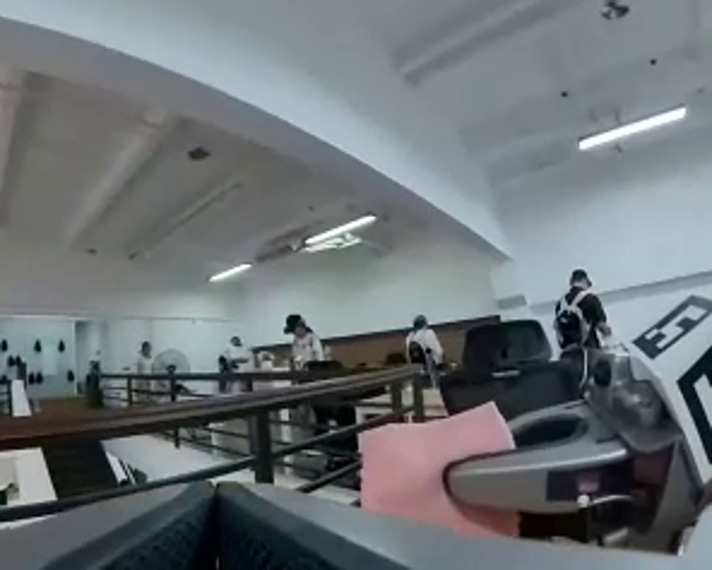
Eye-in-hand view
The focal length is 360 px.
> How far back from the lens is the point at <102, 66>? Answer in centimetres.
89.0 centimetres
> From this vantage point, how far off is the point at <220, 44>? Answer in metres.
1.325 metres
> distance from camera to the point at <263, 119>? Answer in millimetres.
1474 millimetres
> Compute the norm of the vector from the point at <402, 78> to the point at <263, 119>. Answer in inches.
86.5 inches
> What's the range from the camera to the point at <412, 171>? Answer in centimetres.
269.1 centimetres
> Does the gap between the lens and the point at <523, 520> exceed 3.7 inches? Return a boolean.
True
